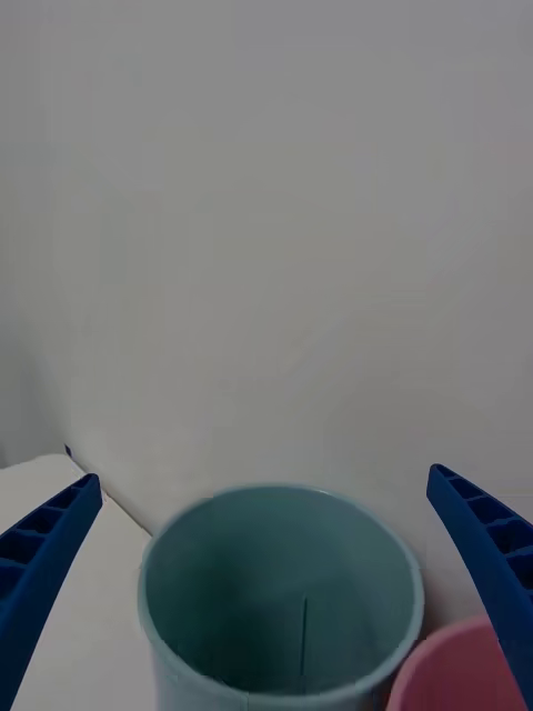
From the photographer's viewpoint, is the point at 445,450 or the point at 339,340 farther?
the point at 339,340

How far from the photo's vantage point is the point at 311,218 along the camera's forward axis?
0.994 ft

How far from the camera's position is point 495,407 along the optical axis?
24.0 cm

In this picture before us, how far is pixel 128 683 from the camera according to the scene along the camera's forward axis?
0.407m

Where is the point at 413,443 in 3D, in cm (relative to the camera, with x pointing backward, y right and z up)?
(-28.1, 9.8, -5.5)

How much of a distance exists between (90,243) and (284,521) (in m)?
0.425

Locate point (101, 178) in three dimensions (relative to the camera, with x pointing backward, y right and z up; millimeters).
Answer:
(-505, -187, 210)

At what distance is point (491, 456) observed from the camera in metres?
0.247

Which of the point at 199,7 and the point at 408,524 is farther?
the point at 199,7

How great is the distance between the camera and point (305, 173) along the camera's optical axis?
299 mm

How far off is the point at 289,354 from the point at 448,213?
155 mm

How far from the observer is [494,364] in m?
0.236

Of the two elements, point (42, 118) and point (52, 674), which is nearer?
point (52, 674)

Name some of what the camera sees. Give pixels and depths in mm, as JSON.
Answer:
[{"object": "pink bin", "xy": [466, 677], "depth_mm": 222}, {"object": "light blue bin", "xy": [223, 601], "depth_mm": 341}]

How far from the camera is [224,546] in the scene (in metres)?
0.331

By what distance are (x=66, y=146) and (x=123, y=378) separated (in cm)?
30.8

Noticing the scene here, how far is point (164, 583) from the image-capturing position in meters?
0.280

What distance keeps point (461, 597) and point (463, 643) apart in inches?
2.64
